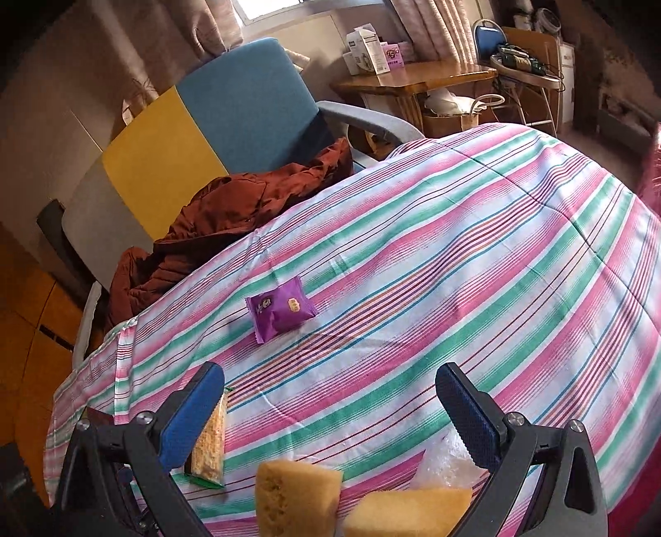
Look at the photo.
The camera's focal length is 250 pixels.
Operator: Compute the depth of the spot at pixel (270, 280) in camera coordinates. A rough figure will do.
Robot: Estimated at 30 centimeters.
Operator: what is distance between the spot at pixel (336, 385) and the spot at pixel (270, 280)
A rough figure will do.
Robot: Just about 15 centimeters.
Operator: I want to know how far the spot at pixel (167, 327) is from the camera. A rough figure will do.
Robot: Around 32 centimeters.
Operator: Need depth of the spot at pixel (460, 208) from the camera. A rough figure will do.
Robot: 25 centimeters.
